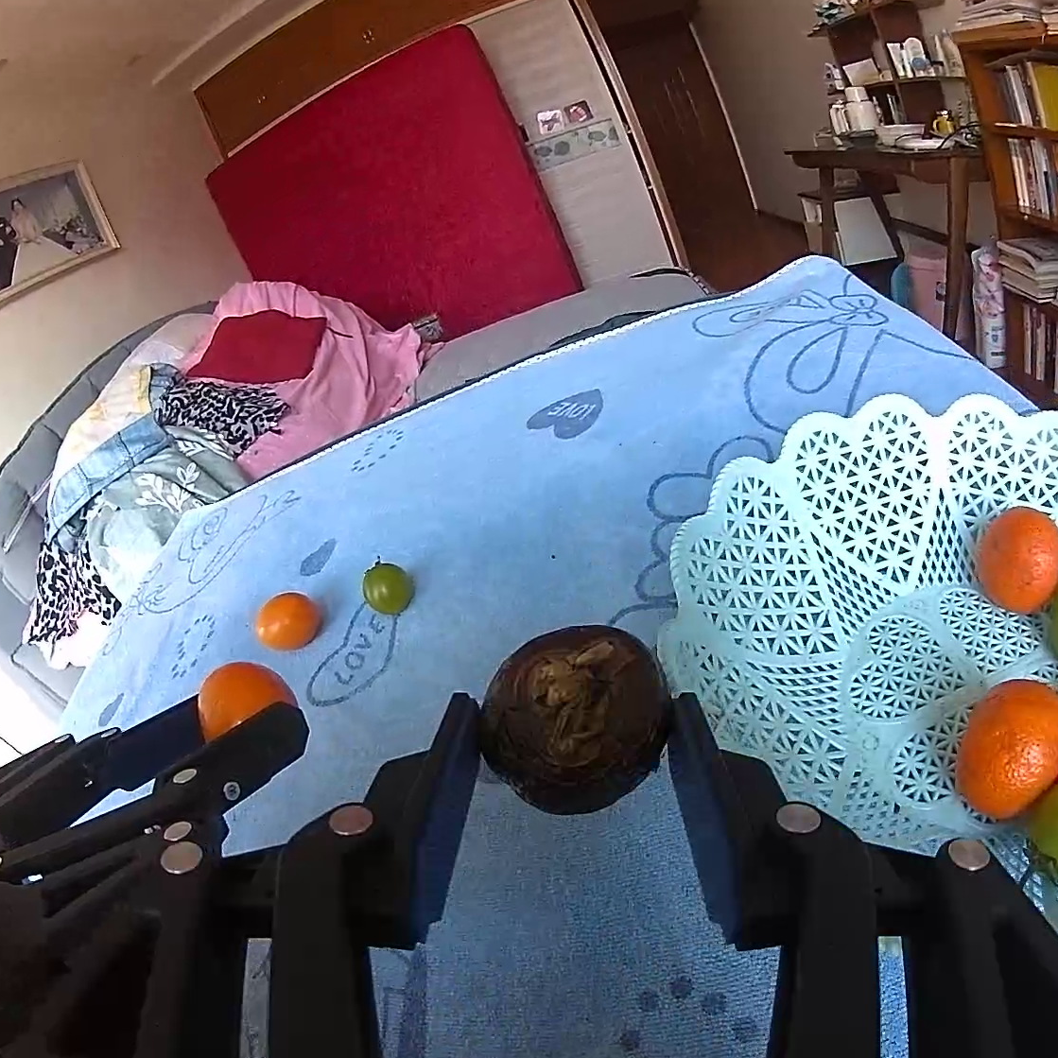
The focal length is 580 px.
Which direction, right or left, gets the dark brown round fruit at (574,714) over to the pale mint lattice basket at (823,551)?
right
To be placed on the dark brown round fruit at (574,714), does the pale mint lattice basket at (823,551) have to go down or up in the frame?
down
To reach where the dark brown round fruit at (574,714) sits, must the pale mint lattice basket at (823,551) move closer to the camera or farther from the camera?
closer
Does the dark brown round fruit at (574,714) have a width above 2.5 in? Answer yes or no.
no
